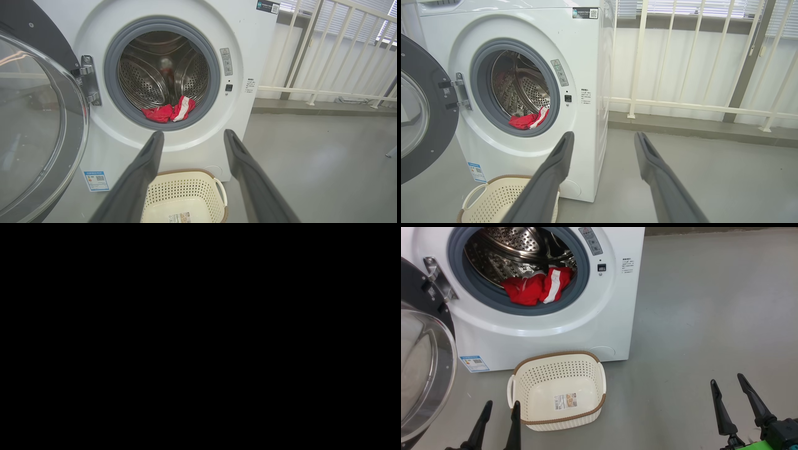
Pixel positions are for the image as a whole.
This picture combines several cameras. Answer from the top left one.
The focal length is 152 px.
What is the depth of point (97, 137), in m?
0.47
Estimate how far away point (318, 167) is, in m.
0.88
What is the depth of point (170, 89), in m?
0.82
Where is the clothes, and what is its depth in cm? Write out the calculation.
Pixel: (169, 111)
Endpoints: (146, 116), (172, 112)
Size in the image = √((172 − 146)² + (116 − 112)²) = 26 px
Physical size ≈ 9.2 cm
Distance from the camera = focal length × physical size / size in the image = 152 × 9.2 / 26 = 53.8 cm
